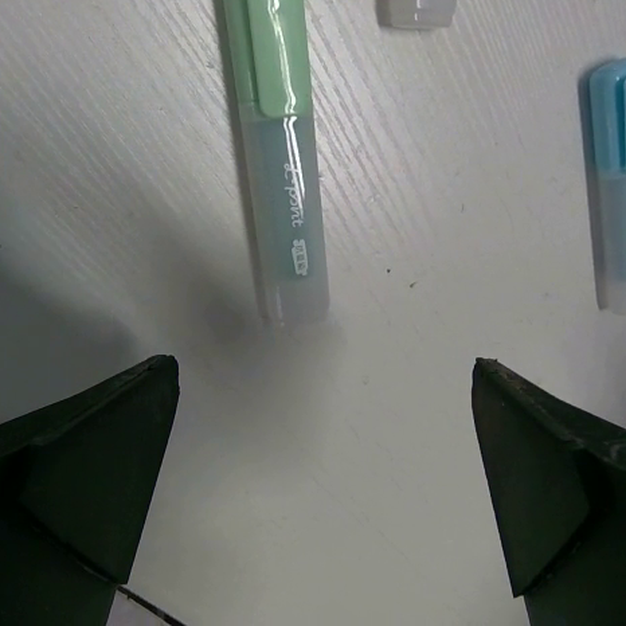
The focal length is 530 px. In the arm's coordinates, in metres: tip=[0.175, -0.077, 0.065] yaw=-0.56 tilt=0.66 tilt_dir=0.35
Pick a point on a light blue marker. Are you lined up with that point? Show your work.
Light blue marker: pixel (622, 183)
Spot straight below the gripper: (270, 312)
Gap right in the picture ≈ 0.157 m
Gap up in the picture ≈ 0.038 m
Picture right, in the arm's axes = (cos(yaw), sin(yaw)) = (cos(-0.56), sin(-0.56)) = (0.847, -0.531)
Picture up, in the arm's axes = (-sin(yaw), cos(yaw)) = (0.531, 0.847)
Move = gap right × picture right + gap up × picture up = 0.157 × (0.847, -0.531) + 0.038 × (0.531, 0.847) = (0.153, -0.051) m
New position = tip + move = (0.175, -0.077) + (0.153, -0.051) = (0.328, -0.128) m
Distance to move = √(0.153² + (-0.051)²) = 0.161 m
Lined up (within 0.02 m)? 0.161 ≥ 0.02, so no
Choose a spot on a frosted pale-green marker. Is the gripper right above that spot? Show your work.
Frosted pale-green marker: pixel (277, 157)
Spot straight below the gripper: (270, 312)
Gap right in the picture ≈ 0.003 m
Gap up in the picture ≈ 0.054 m
Picture right, in the arm's axes = (cos(yaw), sin(yaw)) = (cos(-0.56), sin(-0.56)) = (0.847, -0.531)
Picture up, in the arm's axes = (-sin(yaw), cos(yaw)) = (0.531, 0.847)
Move = gap right × picture right + gap up × picture up = 0.003 × (0.847, -0.531) + 0.054 × (0.531, 0.847) = (0.031, 0.044) m
New position = tip + move = (0.175, -0.077) + (0.031, 0.044) = (0.206, -0.033) m
Distance to move = √(0.031² + 0.044²) = 0.054 m
Lined up (within 0.02 m)? 0.054 ≥ 0.02, so no
